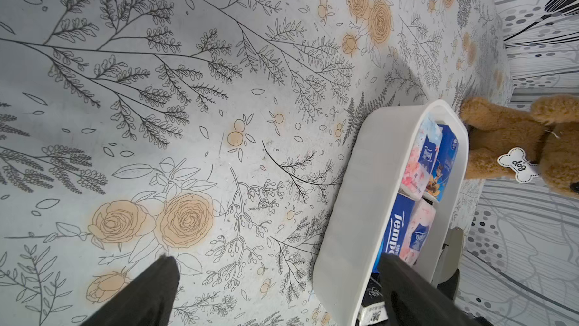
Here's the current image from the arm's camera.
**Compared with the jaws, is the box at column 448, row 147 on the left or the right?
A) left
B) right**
B

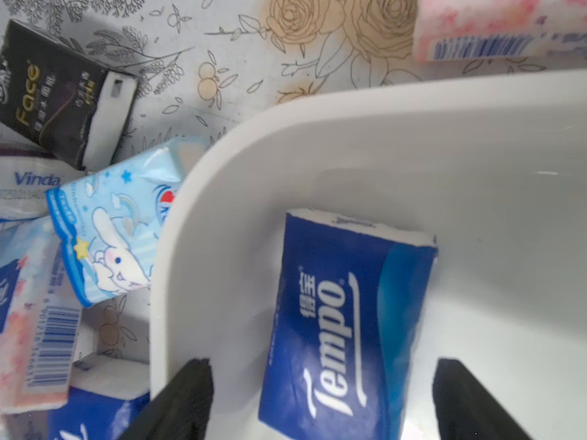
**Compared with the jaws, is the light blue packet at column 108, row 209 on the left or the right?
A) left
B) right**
A

